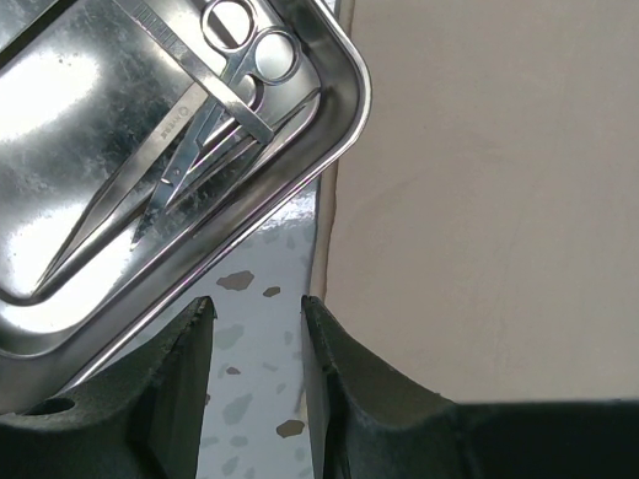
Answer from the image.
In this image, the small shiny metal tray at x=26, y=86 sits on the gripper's left.
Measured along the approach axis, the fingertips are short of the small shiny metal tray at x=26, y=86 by 11.1 centimetres.
